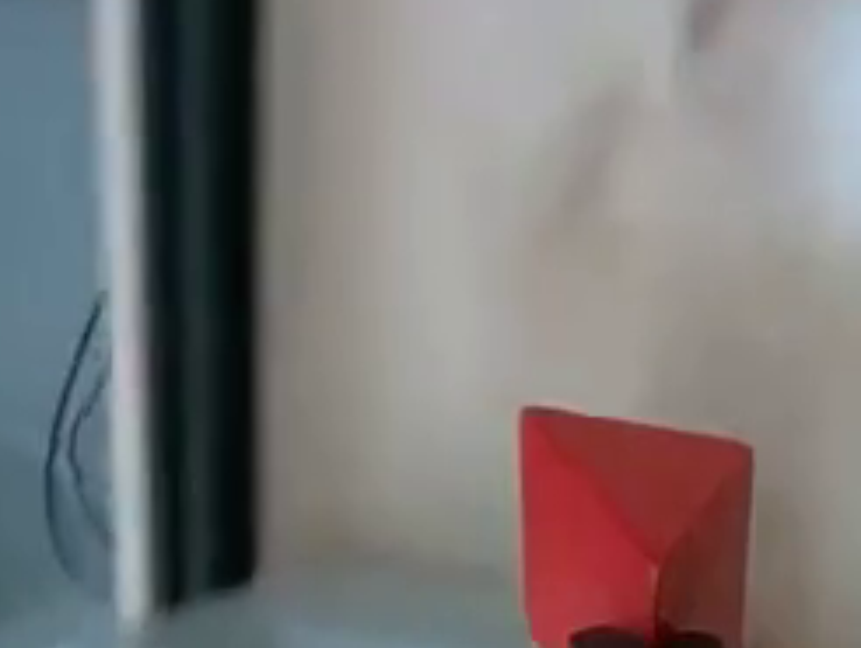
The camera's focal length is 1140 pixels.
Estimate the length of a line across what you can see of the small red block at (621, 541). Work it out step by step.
Physical span ≈ 2.5 cm
Edge pixels: (519, 541), (747, 541)
Span in the image = 747 - 519 = 228 px
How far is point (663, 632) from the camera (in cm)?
10.8
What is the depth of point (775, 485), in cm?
23.2
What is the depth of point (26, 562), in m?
1.554
